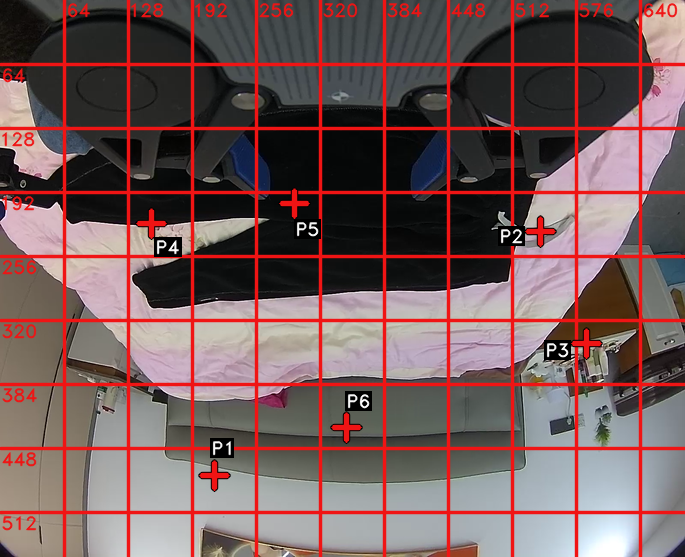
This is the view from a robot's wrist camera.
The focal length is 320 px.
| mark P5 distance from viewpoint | 535 mm |
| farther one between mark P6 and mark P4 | Mark P6 |
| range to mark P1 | 1443 mm |
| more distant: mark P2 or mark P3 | Mark P3 |
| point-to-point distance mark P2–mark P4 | 811 mm |
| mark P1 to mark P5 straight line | 1689 mm |
